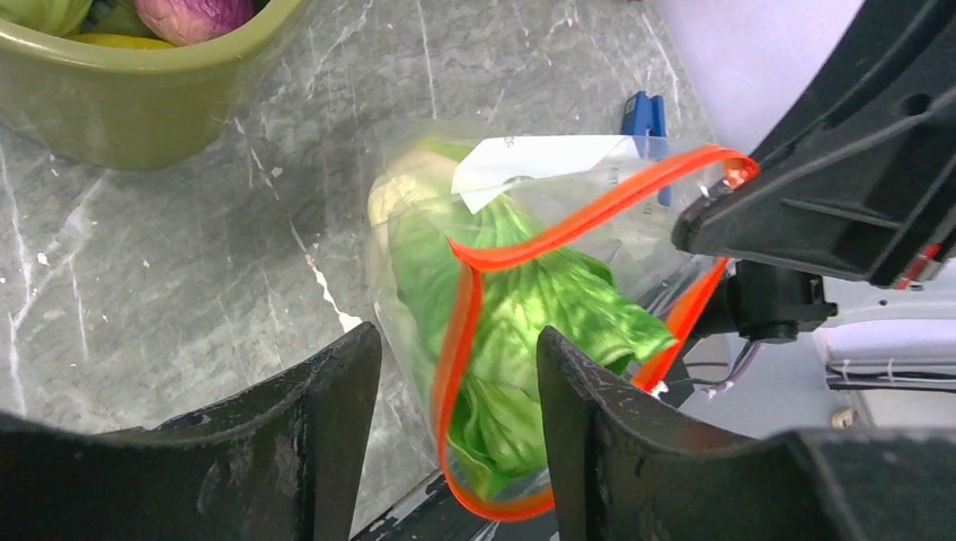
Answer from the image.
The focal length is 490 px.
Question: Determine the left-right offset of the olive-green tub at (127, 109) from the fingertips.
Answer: left 0.142 metres

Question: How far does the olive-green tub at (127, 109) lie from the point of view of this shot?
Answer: 0.203 metres

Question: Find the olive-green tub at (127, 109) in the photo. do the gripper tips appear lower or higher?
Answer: lower

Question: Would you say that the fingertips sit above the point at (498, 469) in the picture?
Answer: yes

